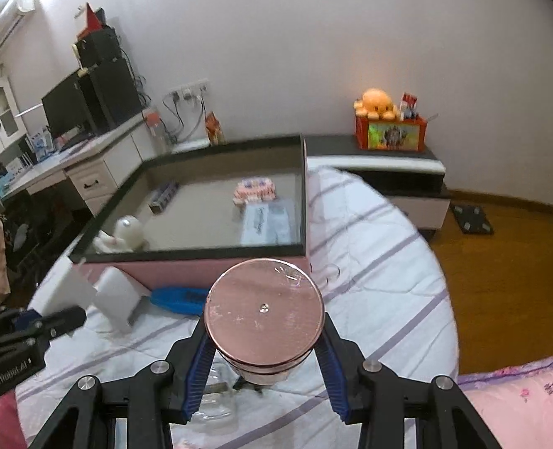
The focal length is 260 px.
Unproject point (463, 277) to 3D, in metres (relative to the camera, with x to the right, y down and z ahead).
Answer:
(0.887, 0.218, 0.953)

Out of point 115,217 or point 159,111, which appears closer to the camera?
point 115,217

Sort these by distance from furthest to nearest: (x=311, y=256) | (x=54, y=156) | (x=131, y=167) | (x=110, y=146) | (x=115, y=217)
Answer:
(x=54, y=156) → (x=131, y=167) → (x=110, y=146) → (x=115, y=217) → (x=311, y=256)

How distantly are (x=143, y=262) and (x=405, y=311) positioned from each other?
0.792 feet

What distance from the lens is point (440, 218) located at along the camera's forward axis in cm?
107.4

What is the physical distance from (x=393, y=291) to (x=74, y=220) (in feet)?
8.853

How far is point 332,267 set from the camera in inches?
9.40

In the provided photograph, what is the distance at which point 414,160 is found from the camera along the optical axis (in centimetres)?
100.5

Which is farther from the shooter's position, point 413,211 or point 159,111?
point 159,111

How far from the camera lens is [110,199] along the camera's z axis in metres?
0.319

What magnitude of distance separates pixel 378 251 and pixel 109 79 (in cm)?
139.7

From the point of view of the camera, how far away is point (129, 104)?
3.641 ft

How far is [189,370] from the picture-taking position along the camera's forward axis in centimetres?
6.8

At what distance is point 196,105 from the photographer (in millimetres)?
1259

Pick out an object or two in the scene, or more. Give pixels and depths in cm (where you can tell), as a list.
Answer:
- white block (62, 290): 13.8 cm
- tray (185, 269): 21.6 cm
- clear glass (218, 402)
- rose-gold lid (264, 310): 9.2 cm

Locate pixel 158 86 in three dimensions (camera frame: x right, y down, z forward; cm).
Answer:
(-64.5, -80.7, 119.3)

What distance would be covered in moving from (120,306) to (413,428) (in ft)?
0.887

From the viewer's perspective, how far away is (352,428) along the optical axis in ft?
0.413
